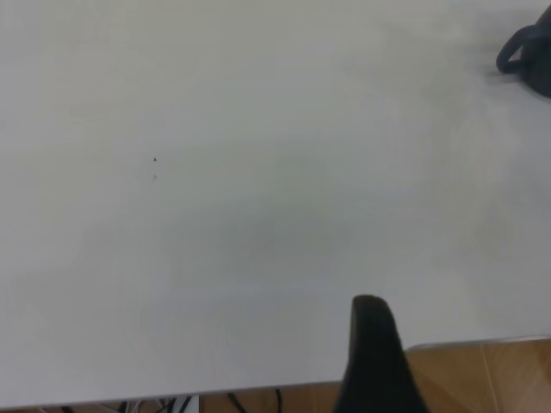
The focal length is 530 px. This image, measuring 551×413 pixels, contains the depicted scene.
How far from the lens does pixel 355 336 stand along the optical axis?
10.5cm

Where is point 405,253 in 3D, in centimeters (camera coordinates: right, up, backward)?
(11.8, -3.9, -50.2)

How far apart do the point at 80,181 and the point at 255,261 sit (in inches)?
7.84

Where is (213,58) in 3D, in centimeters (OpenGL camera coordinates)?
(-7.7, 17.6, -60.5)

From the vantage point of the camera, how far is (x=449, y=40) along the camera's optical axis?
2.014 feet

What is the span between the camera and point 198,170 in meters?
0.542

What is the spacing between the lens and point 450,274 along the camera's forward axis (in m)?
0.492

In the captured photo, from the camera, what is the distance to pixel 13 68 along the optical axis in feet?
1.974

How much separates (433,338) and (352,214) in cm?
13.7

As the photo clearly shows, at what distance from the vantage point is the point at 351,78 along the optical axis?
0.591 meters

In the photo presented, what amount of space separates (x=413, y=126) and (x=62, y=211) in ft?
1.214

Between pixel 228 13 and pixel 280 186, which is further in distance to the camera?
pixel 228 13

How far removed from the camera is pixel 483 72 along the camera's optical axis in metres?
0.594

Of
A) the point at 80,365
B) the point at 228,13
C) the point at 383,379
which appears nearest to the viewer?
the point at 383,379

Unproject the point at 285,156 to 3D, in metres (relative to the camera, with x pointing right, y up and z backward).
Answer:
(0.004, 0.059, -0.549)

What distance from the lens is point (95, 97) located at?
1.913 ft

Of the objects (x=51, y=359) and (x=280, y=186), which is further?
(x=280, y=186)

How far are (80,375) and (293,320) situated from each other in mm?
189

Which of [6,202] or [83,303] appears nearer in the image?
[83,303]

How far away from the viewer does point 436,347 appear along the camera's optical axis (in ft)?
1.527

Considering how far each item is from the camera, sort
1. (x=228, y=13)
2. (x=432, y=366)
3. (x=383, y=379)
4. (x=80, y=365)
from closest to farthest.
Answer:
(x=383, y=379)
(x=80, y=365)
(x=228, y=13)
(x=432, y=366)

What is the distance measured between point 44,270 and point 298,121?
11.52 inches

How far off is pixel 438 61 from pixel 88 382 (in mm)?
489
